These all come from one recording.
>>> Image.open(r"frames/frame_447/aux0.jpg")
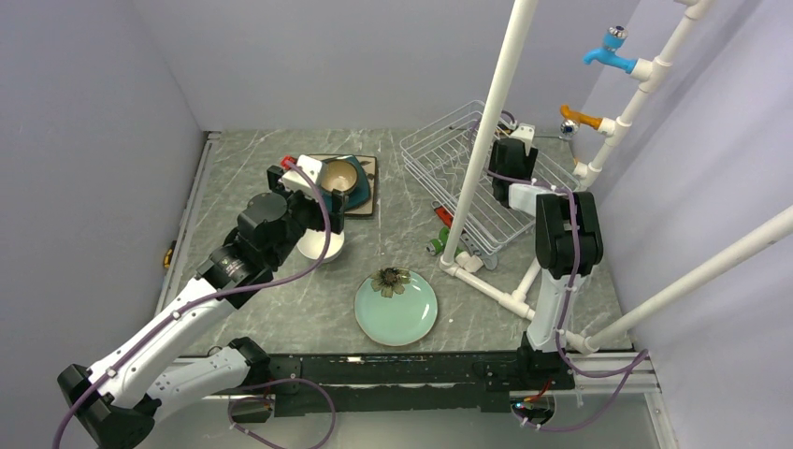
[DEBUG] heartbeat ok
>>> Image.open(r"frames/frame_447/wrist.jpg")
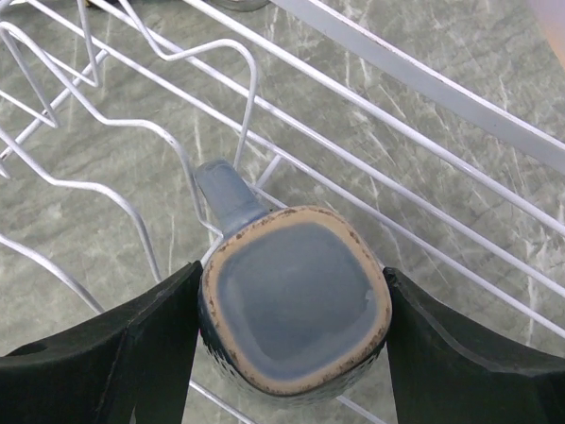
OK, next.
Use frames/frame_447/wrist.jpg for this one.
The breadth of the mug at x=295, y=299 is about 2.0 in.
